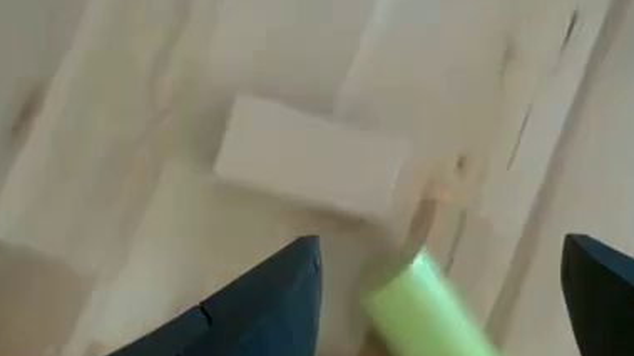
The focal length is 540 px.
Side to side, the width of the pale tan block at (295, 156) is about 29 mm.
The longest side of the pale tan block at (295, 156) is approximately 60 mm.
